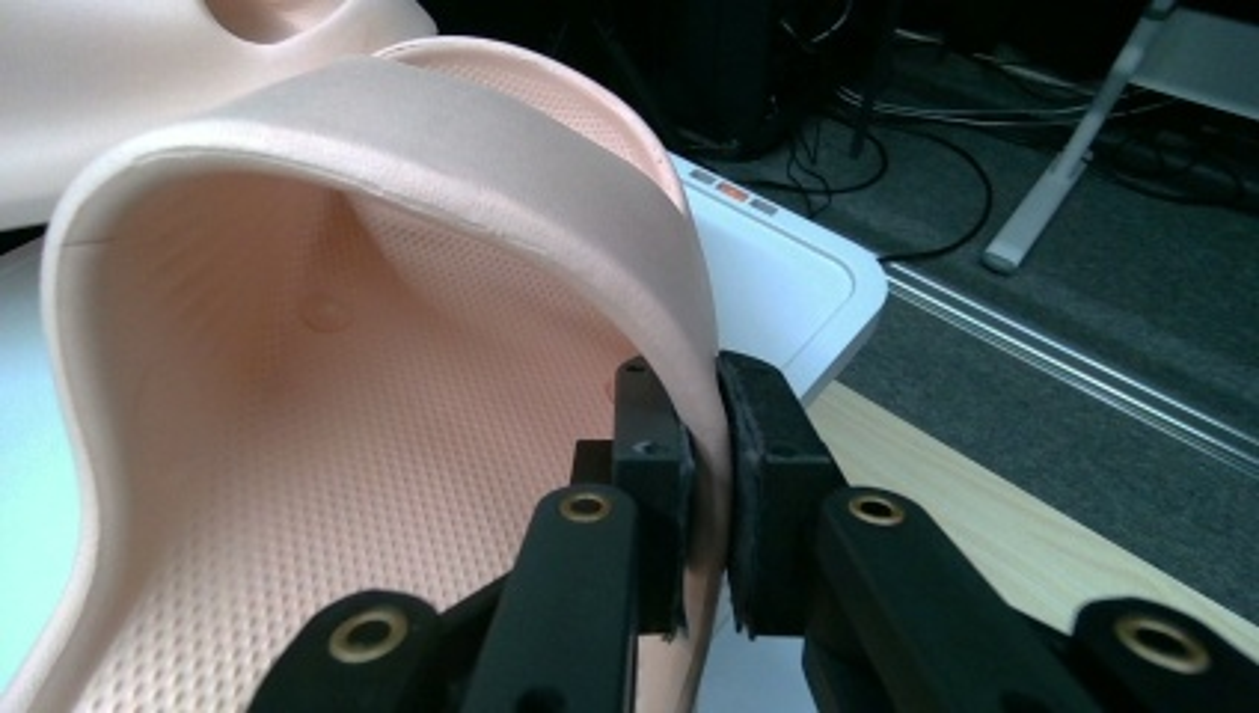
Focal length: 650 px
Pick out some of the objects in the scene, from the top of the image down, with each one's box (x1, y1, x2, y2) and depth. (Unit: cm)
1. grey metal stand: [983, 0, 1176, 273], 134.9 cm
2. black cable: [1090, 131, 1247, 211], 152.2 cm

